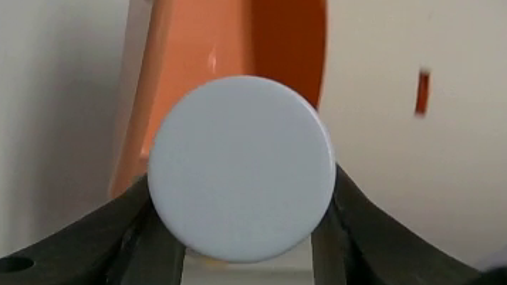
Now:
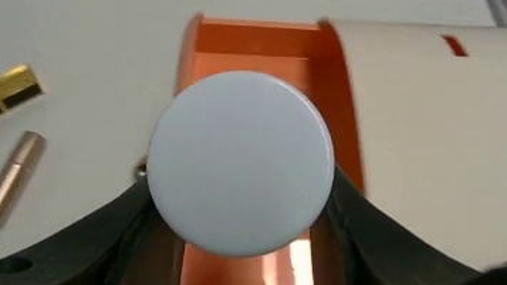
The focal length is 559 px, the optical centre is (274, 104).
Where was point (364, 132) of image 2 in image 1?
out of view
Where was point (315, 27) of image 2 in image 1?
out of view
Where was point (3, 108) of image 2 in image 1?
out of view
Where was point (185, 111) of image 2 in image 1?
moved
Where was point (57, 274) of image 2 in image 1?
on the gripper
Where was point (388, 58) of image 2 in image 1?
out of view
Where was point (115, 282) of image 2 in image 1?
on the gripper
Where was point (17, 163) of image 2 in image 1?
out of view
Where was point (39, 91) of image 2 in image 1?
out of view
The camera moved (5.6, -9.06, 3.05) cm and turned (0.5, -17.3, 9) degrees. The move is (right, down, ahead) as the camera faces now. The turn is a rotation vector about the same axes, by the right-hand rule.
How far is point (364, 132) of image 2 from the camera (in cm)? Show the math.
Match in image 1: out of view, so can't triangulate
Estimated depth ≈ 22.2 cm
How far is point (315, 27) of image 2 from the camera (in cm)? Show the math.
Match in image 1: out of view, so can't triangulate
Estimated depth ≈ 30.9 cm
